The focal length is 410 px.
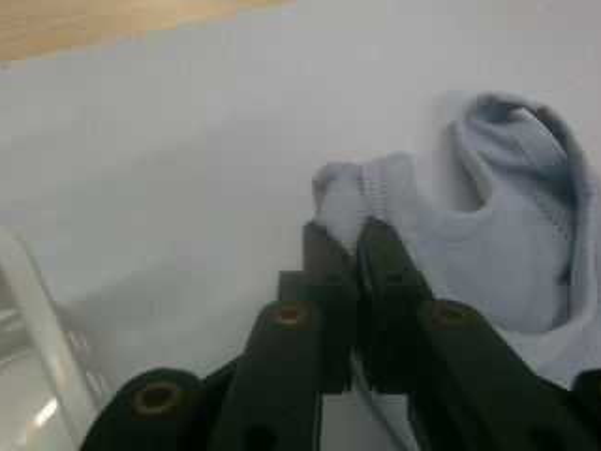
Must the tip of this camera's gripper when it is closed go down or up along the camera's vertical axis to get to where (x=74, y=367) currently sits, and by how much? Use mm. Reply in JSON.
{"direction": "down", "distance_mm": 23}

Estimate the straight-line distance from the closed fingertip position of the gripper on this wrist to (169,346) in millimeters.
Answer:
94

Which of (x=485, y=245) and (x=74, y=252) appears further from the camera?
(x=485, y=245)

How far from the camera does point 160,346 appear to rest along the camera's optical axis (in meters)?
0.165

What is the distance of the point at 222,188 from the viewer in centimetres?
19.4

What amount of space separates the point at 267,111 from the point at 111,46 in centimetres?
8.4

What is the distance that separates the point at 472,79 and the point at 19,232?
0.263 metres

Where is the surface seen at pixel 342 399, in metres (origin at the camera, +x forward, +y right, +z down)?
(0.177, 0.019, 0.076)

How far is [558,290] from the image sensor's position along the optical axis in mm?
210

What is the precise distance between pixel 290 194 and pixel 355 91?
0.258 ft

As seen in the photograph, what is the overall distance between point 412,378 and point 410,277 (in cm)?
1.9

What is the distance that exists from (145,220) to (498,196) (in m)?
0.175

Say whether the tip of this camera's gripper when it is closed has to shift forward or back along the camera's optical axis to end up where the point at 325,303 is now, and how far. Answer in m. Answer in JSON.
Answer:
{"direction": "back", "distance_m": 0.030}

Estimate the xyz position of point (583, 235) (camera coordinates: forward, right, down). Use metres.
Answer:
(0.210, 0.148, 0.005)

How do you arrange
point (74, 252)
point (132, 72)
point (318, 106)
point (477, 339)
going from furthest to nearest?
point (318, 106) → point (132, 72) → point (74, 252) → point (477, 339)

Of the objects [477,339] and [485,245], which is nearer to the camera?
[477,339]

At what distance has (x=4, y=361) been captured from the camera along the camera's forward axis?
5.87 inches

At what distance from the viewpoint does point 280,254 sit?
0.191 m

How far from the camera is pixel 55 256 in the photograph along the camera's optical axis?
16.6 cm

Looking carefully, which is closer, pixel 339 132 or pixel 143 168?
pixel 143 168

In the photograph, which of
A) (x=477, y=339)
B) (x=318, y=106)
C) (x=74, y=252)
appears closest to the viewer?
(x=477, y=339)

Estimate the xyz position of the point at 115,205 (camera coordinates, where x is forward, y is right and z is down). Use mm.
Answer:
(179, -81, -9)

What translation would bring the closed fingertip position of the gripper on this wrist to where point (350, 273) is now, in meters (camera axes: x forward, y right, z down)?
(-0.017, 0.000, 0.005)

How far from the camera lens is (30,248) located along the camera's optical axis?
0.165 m

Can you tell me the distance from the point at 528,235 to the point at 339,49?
150 mm

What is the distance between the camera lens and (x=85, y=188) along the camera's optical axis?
178mm

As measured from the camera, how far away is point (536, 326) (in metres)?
0.201
